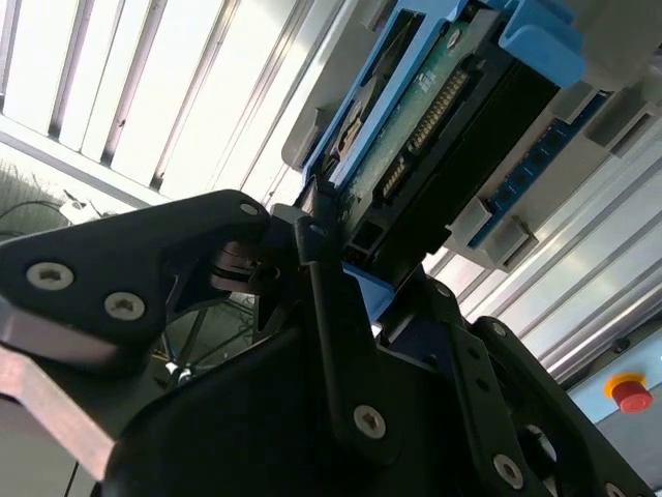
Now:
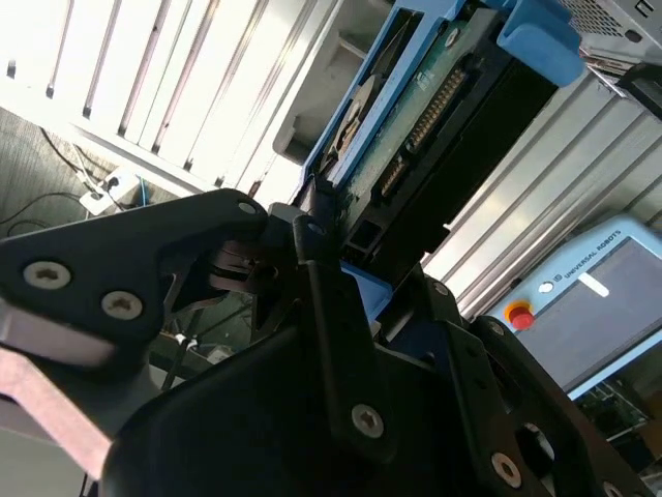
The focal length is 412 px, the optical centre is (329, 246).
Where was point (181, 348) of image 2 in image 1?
[173, 376]
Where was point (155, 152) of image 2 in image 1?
[108, 163]
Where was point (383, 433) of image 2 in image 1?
on the gripper
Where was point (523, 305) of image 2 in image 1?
[636, 380]
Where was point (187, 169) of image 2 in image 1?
[156, 187]
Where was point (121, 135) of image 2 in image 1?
[55, 137]
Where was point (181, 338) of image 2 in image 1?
[172, 367]
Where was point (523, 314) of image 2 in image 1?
[638, 393]
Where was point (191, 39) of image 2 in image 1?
out of view
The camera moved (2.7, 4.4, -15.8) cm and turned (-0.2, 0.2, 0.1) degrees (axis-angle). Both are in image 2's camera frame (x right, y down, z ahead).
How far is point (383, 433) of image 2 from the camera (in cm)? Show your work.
Match in image 1: it moves with the camera, so can't triangulate
Depth ≈ 6.5 cm
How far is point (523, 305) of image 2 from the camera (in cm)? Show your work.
Match in image 1: (636, 380)
Lens distortion: small
With the camera's turn undone = (636, 380) rotated by (0.2, -0.2, -0.1) degrees = (634, 378)
Disparity in x = 634 − 523 = 111 px
Pixels from centre = 634 − 329 = 305 px
Depth = (focal length × move right − pixels from centre × move ahead) / disparity = (412 × 2.7 − 305 × (-15.8)) / 111 = (1112.4 − (-4819)) / 111 = 5931.4 / 111 = 53.4 cm
